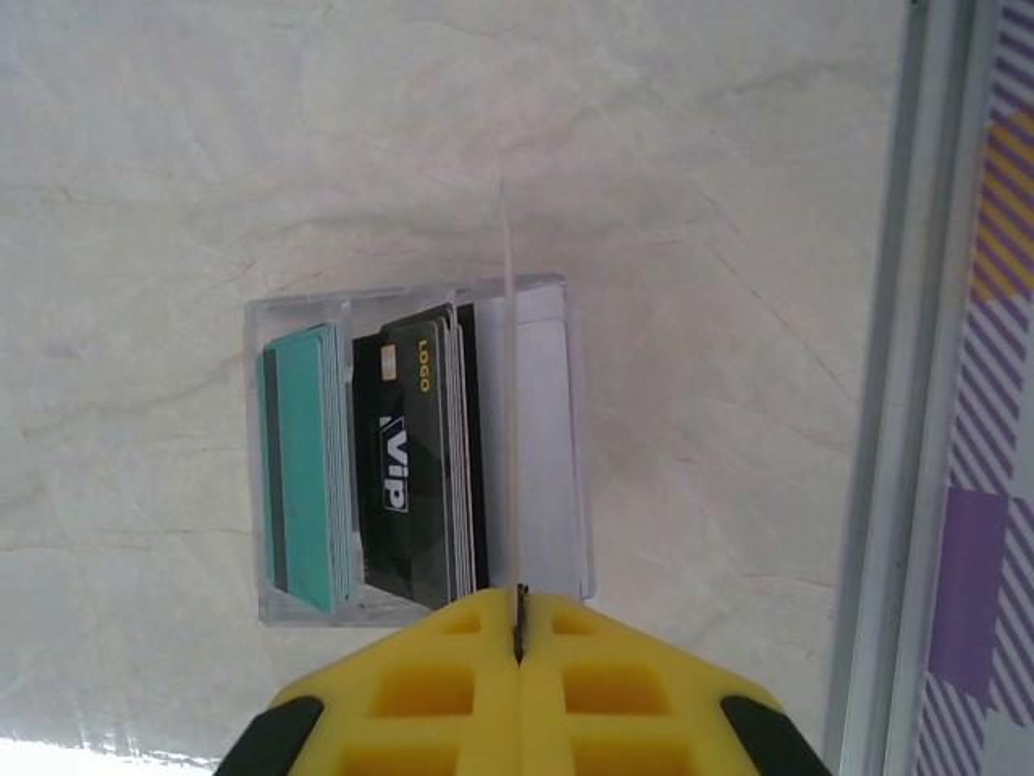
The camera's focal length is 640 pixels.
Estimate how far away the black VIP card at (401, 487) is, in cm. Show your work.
Real size ≈ 8.5 cm
Edge pixels: (397, 324), (404, 597)
Size in pixels = √((404 - 397)² + (597 - 324)²) = 273 px
Depth = focal length · real size / size in pixels = 640 · 8.5 / 273 = 19.9 cm
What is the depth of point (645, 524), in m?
0.246
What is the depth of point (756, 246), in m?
0.250
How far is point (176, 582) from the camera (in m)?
0.242
